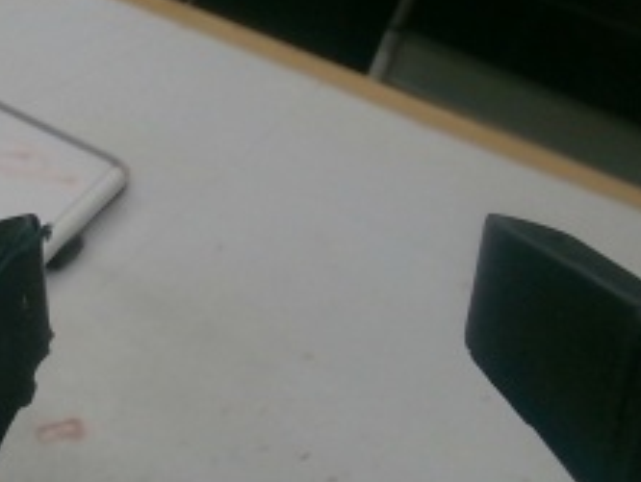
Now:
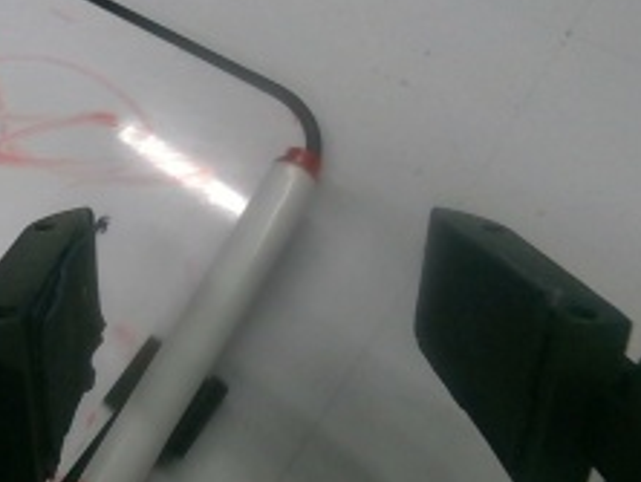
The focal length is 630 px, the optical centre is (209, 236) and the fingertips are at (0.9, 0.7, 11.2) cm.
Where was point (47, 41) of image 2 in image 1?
out of view
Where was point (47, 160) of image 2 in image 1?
out of view
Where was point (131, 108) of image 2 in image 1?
[38, 154]
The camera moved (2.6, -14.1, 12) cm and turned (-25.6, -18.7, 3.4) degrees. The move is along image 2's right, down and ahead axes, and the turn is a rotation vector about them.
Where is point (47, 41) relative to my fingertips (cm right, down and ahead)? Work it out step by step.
Match in image 1: out of view, so can't triangulate
Depth by eye: about 16.6 cm
Right of the camera = (x - centre x) * depth / focal length = (47 - 209) * 16.6 / 630 = -4.3 cm
Down from the camera = (y - centre y) * depth / focal length = (41 - 236) * 16.6 / 630 = -5.1 cm
From the fingertips = (right, down, depth) - fingertips = (-4.3, -5.1, 16.6) - (0.9, 0.7, 11.2) = (-5.2, -5.8, 5.4) cm
Would closing now pinch that exact spot? no
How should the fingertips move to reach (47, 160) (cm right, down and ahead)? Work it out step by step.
Match in image 1: out of view, so can't triangulate
Depth by eye: about 15.0 cm
Right of the camera = (x - centre x) * depth / focal length = (47 - 209) * 15.0 / 630 = -3.9 cm
Down from the camera = (y - centre y) * depth / focal length = (160 - 236) * 15.0 / 630 = -1.8 cm
From the fingertips = (right, down, depth) - fingertips = (-3.9, -1.8, 15.0) - (0.9, 0.7, 11.2) = (-4.8, -2.5, 3.8) cm
Would closing now pinch that exact spot? no
